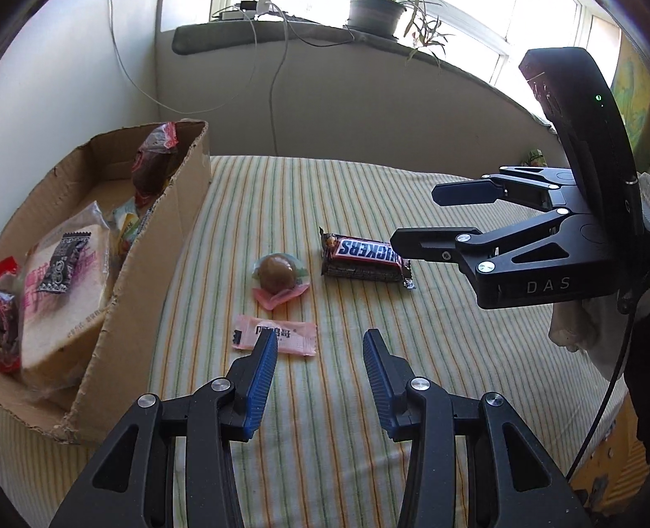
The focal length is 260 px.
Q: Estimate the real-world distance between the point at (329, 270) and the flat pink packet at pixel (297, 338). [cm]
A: Approximately 5 cm.
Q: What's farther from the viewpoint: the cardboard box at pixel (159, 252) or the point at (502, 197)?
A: The point at (502, 197) is the more distant one.
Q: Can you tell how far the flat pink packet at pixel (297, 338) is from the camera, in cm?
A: 15 cm or so.
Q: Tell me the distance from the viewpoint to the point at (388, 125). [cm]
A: I'd say 58 cm.
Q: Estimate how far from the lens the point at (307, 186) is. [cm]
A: That's 25 cm.
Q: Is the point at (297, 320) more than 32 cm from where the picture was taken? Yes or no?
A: no
